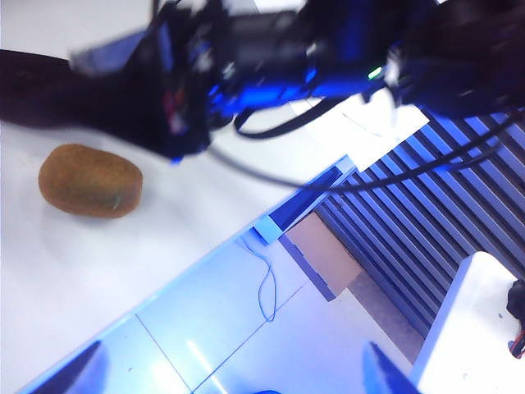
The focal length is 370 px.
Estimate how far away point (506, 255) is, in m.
0.999
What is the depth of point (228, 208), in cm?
36.0
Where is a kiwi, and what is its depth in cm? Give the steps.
Position in the image: (90, 180)
Endpoints: (81, 215), (99, 150)
Span in the image = sqrt((99 - 81)**2 + (215 - 150)**2) = 67 px
Actual span ~ 5.1 cm
Depth = focal length * actual span / span in the image = 370 * 5.1 / 67 = 28.2 cm
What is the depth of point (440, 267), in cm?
115.4
